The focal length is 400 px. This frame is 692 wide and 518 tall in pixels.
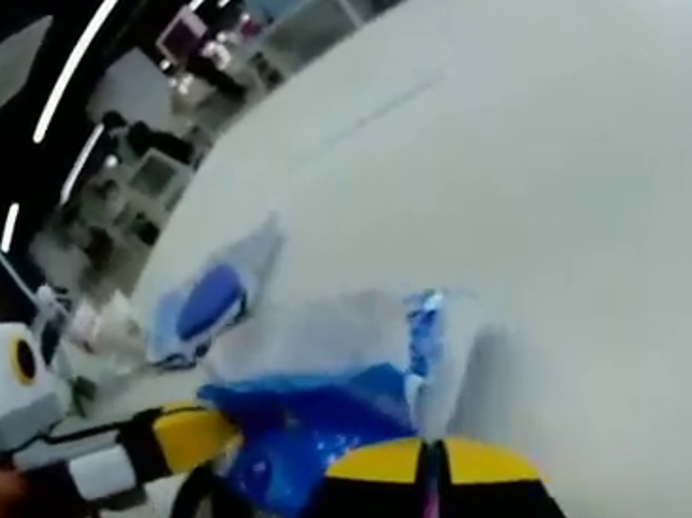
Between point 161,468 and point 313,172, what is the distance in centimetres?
34.5

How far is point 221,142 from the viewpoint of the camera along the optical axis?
1.127 m

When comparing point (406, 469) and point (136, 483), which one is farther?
point (136, 483)

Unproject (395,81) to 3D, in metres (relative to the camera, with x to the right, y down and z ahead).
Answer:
(0.053, -0.218, 0.458)

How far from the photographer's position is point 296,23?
157.8cm

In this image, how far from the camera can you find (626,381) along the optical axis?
0.386 feet

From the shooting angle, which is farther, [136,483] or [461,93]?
[461,93]

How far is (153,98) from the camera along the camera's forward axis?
4752 mm

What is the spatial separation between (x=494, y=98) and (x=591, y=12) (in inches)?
6.25

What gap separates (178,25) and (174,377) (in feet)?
11.270

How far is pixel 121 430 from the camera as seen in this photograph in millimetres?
166

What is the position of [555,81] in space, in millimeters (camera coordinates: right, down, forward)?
(153, -138, 253)

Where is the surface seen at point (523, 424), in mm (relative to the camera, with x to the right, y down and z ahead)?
(68, 67, 138)

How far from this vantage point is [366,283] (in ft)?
0.849

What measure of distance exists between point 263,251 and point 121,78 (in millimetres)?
5711

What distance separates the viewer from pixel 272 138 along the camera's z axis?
2.226 ft

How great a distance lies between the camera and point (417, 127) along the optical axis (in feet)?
1.127

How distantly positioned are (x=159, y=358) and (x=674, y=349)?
0.454 meters

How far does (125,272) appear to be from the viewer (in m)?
4.567

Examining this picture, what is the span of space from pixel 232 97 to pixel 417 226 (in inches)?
107.09

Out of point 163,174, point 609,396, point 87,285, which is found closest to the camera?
point 609,396

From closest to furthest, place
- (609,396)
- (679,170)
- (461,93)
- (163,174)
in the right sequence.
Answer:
(609,396)
(679,170)
(461,93)
(163,174)

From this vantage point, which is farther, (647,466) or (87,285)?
(87,285)
